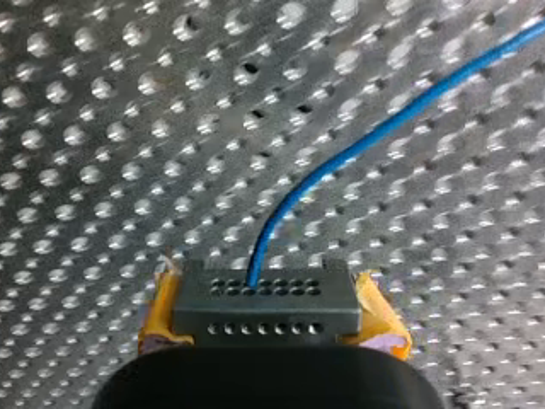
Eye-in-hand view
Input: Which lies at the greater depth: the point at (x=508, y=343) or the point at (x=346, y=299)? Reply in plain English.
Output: The point at (x=508, y=343).
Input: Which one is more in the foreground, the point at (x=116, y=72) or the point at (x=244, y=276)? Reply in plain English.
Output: Closer: the point at (x=244, y=276)
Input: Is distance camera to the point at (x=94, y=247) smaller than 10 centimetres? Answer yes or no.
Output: No.
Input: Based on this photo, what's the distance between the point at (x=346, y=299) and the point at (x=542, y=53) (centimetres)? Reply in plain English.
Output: About 14.6 centimetres.
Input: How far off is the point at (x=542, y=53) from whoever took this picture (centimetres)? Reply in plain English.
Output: Depth: 19.9 centimetres.
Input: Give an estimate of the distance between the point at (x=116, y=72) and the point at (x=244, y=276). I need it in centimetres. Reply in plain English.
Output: 13.0 centimetres
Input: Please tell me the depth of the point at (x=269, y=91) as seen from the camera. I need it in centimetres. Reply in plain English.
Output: It's about 21.2 centimetres away.
